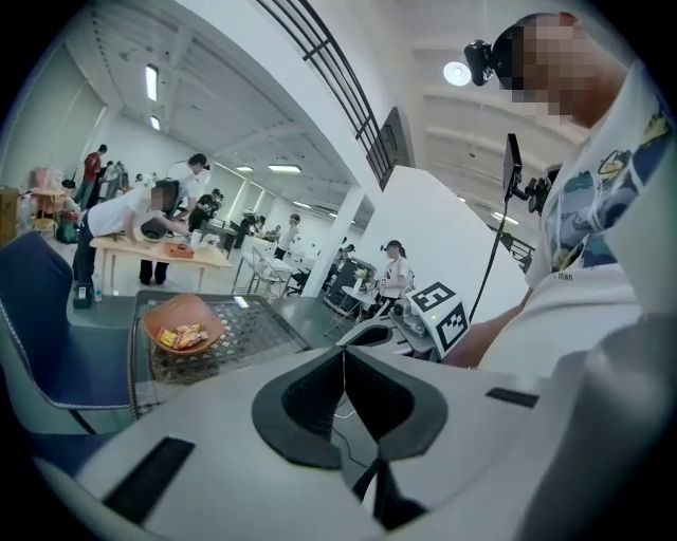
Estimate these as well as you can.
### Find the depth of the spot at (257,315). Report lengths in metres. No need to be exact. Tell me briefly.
The spot at (257,315) lies at roughly 0.7m from the camera.

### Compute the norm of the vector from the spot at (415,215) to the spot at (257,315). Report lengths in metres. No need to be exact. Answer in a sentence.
The spot at (415,215) and the spot at (257,315) sit about 3.5m from each other.

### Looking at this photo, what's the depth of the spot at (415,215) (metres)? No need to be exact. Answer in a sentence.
The distance between the camera and the spot at (415,215) comes out to 3.2m.

